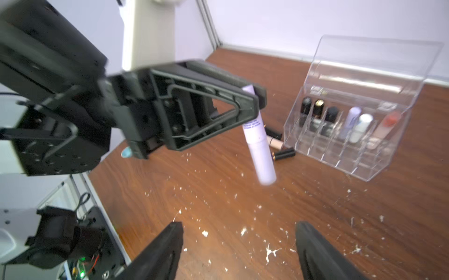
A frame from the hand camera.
Seen from the gripper's frame, the fingertips reach the lilac lipstick by moving 2.5 centimeters to the right, 1.9 centimeters up and 5.9 centimeters forward.
